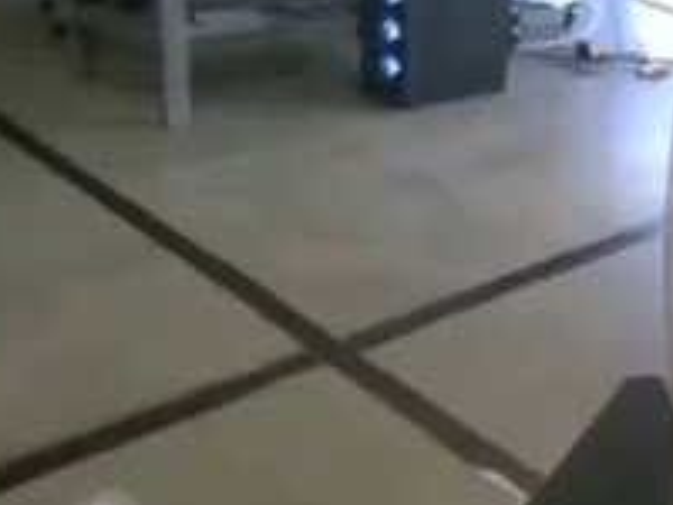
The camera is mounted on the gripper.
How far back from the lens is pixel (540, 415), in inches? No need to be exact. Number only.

78

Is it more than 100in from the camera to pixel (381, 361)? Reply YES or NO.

NO

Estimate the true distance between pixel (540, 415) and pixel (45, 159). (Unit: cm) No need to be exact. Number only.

176

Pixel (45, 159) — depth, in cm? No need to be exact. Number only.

322

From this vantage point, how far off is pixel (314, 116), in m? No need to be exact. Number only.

3.52

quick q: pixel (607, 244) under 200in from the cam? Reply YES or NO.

YES

